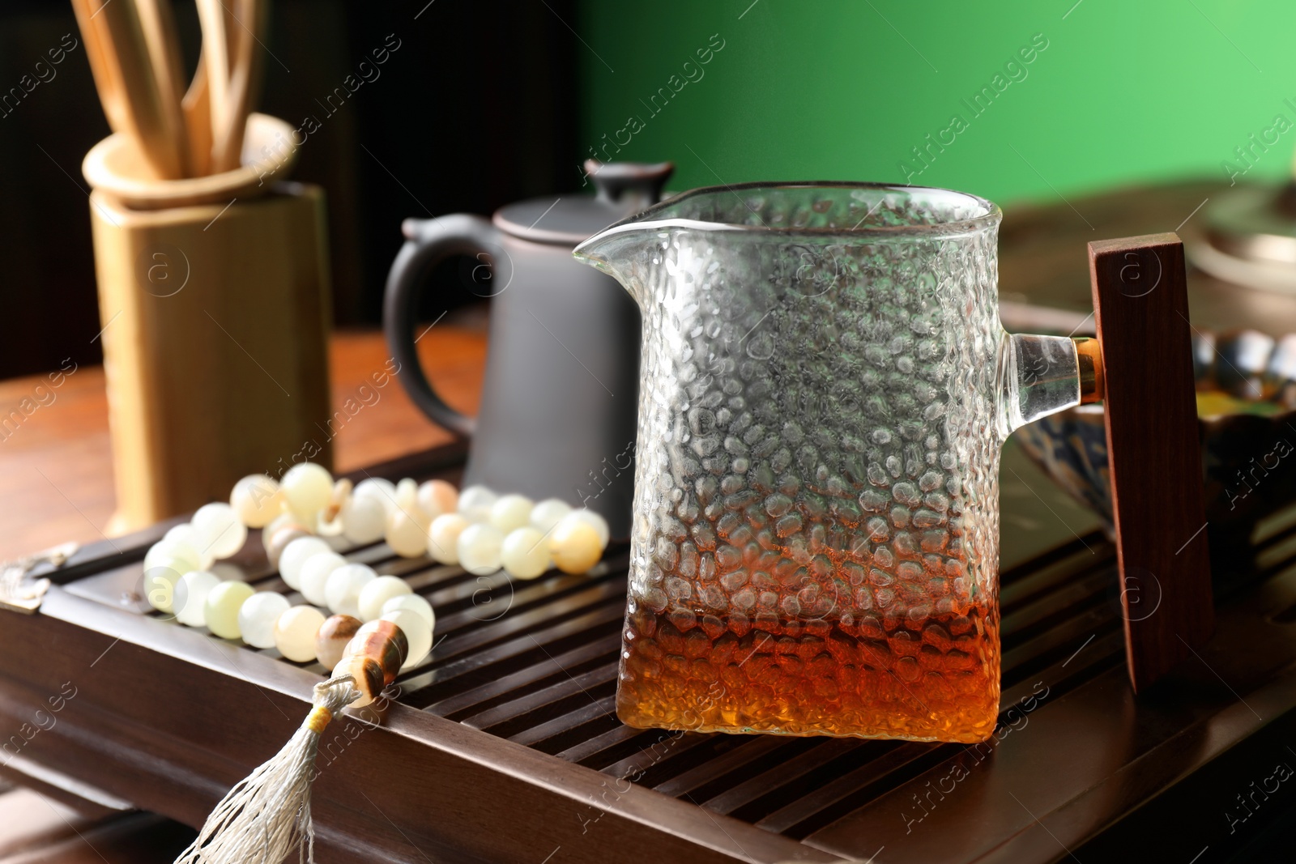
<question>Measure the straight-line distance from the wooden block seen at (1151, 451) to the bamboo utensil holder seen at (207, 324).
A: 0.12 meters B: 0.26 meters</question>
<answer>B: 0.26 meters</answer>
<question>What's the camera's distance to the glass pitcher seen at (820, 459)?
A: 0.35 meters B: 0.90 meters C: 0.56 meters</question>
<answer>A: 0.35 meters</answer>
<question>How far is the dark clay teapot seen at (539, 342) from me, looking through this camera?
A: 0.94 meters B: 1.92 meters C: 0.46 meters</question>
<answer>C: 0.46 meters</answer>
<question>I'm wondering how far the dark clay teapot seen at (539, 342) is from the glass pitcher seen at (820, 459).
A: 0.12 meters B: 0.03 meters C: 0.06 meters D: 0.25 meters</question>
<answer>A: 0.12 meters</answer>
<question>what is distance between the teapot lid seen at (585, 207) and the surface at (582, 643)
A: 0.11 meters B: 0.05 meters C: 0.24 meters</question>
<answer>A: 0.11 meters</answer>
